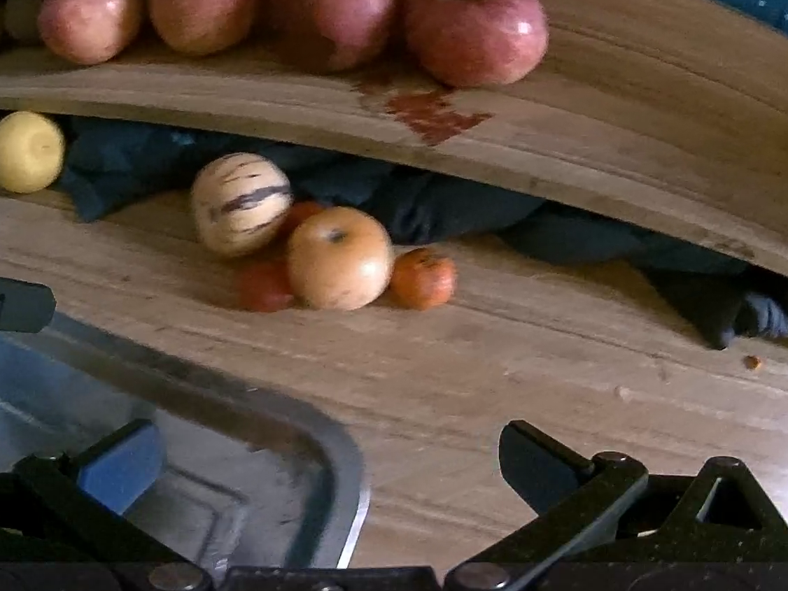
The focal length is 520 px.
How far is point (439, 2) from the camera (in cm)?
20.7
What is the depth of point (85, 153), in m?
0.28
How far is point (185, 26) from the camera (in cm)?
24.1
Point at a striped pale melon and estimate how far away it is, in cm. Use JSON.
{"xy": [242, 214], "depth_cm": 23.8}
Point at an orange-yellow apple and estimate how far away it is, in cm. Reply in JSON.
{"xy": [340, 259], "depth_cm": 22.6}
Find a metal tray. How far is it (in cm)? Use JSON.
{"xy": [255, 420], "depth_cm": 21.3}
